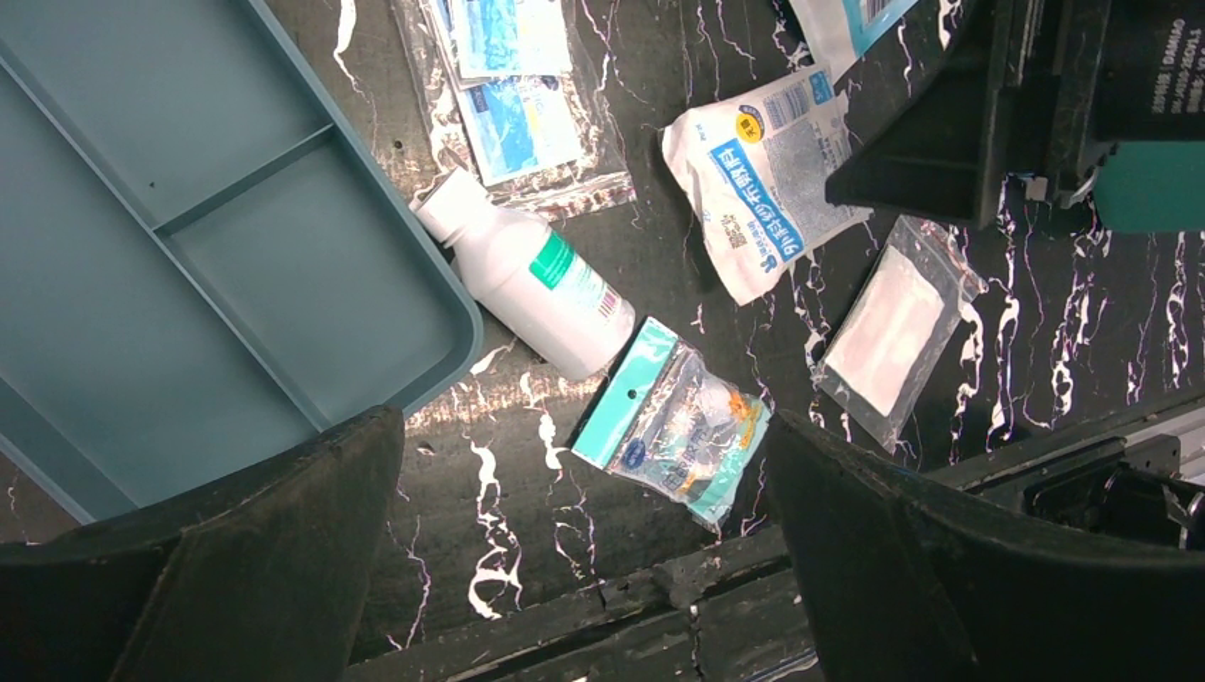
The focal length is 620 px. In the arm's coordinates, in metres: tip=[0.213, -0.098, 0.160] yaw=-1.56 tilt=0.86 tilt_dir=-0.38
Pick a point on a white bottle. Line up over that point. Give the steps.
White bottle: at (533, 283)
Spot straight below the gripper: (467, 363)
Offset right in the image ≈ 0.023 m
Offset up in the image ≈ 0.033 m
Image right, in the arm's axes = (cos(yaw), sin(yaw)) = (cos(-1.56), sin(-1.56)) = (0.011, -1.000)
Image up, in the arm's axes = (-sin(yaw), cos(yaw)) = (1.000, 0.011)
Move = offset right × image right + offset up × image up = 0.023 × (0.011, -1.000) + 0.033 × (1.000, 0.011) = (0.033, -0.023) m
Target = tip + move = (0.213, -0.098) + (0.033, -0.023) = (0.246, -0.121) m
Length of the move = √(0.033² + (-0.023)²) = 0.040 m
Lined up already (within 0.02 m)? 0.040 ≥ 0.02, so no
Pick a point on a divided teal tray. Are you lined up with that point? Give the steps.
Divided teal tray: at (236, 304)
Spot straight below the gripper: (467, 363)
Offset right in the image ≈ -0.087 m
Offset up in the image ≈ 0.024 m
Image right, in the arm's axes = (cos(yaw), sin(yaw)) = (cos(-1.56), sin(-1.56)) = (0.011, -1.000)
Image up, in the arm's axes = (-sin(yaw), cos(yaw)) = (1.000, 0.011)
Move = offset right × image right + offset up × image up = -0.087 × (0.011, -1.000) + 0.024 × (1.000, 0.011) = (0.023, 0.087) m
Target = tip + move = (0.213, -0.098) + (0.023, 0.087) = (0.236, -0.011) m
Length of the move = √(0.023² + 0.087²) = 0.090 m
Lined up (within 0.02 m)? 0.090 ≥ 0.02, so no
